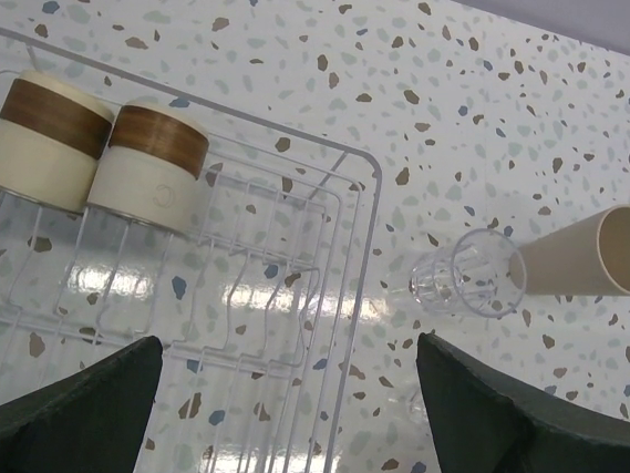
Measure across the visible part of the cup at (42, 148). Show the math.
Physical size ≈ 8.2 cm
Opposite edges: (25, 198), (66, 84)
Apparent size = √((66 - 25)² + (198 - 84)²) = 121 px
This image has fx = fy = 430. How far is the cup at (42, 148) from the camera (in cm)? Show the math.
Distance from the camera = focal length × physical size / apparent size = 430 × 8.2 / 121 = 29.1 cm
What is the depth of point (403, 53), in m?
0.514
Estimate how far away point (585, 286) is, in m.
0.420
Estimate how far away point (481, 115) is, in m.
0.534
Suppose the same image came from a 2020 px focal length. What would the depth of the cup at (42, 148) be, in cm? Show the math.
Distance from the camera = focal length × physical size / apparent size = 2020 × 8.2 / 121 = 136.9 cm
